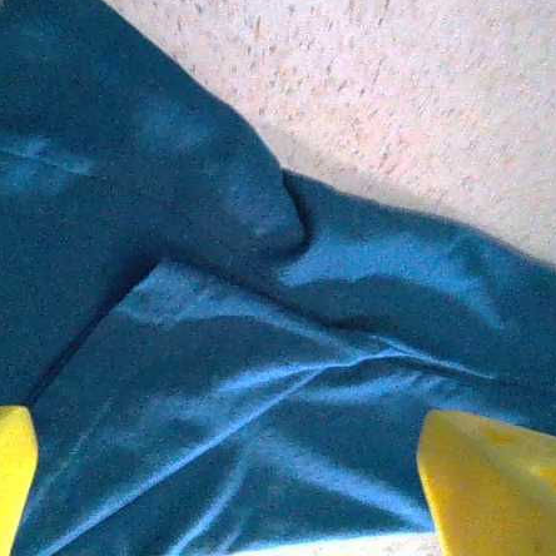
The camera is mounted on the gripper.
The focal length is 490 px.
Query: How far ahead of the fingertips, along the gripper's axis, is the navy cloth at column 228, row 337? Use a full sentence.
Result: The forward distance from the fingertips along the approach axis to the navy cloth at column 228, row 337 is 10 centimeters.
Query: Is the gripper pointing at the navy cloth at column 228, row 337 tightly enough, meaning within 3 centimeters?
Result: no
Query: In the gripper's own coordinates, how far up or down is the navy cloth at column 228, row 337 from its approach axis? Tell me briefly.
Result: Go 5 centimeters down.
